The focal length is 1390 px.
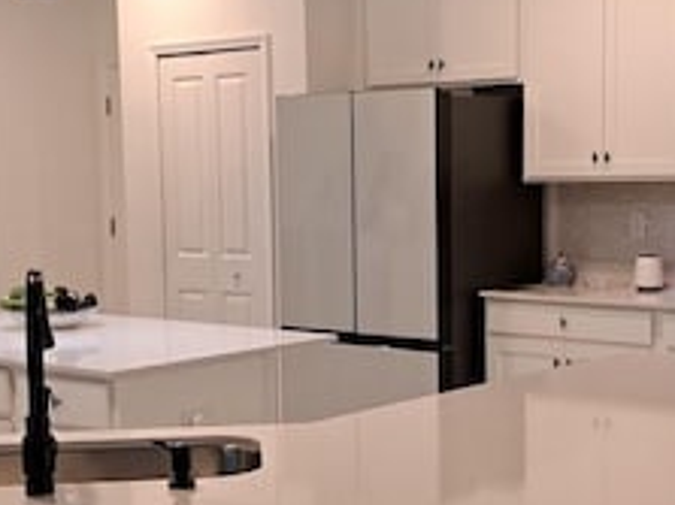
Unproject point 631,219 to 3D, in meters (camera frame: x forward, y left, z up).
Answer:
(5.48, -1.16, 0.13)

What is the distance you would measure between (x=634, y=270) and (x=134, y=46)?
2568 mm

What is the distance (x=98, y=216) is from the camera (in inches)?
302

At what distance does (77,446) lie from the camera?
2493 mm

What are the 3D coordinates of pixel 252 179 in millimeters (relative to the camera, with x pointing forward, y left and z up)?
(6063, 368, 315)

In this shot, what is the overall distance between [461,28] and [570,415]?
3129mm

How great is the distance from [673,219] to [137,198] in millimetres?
2530

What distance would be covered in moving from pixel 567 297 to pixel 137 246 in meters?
2.30

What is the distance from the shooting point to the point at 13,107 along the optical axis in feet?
23.9

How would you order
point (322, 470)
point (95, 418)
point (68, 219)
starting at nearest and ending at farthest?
point (322, 470) < point (95, 418) < point (68, 219)

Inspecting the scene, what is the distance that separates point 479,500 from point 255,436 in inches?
24.7

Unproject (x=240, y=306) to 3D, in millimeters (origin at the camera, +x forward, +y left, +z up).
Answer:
(6157, 428, -243)

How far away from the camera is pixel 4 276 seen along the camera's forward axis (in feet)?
23.8

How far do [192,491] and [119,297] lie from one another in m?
5.65

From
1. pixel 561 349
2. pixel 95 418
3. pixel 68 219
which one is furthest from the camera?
pixel 68 219

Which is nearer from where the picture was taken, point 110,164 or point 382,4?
point 382,4

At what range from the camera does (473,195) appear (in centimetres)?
530

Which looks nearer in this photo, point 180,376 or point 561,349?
point 180,376

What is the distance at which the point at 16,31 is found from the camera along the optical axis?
23.8ft

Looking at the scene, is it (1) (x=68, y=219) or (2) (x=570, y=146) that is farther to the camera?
(1) (x=68, y=219)

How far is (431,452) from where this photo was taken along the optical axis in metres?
2.33

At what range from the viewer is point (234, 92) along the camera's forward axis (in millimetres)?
6129

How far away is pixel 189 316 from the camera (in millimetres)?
6388
